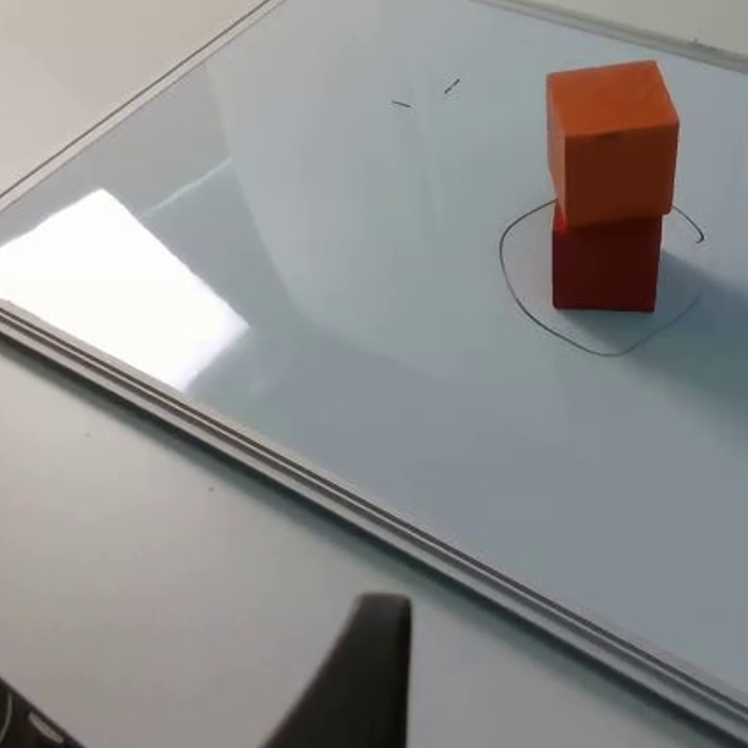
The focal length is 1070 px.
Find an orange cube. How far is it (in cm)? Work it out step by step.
Pixel: (613, 117)
Opposite edges: (604, 68), (623, 218)
Span in the image = √((623 - 604)² + (218 - 68)²) = 151 px
Real span ≈ 6.7 cm
Distance = focal length × real span / span in the image = 1070 × 6.7 / 151 = 47.5 cm
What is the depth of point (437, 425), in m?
0.485
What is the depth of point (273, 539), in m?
0.458
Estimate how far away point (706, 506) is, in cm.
44.4
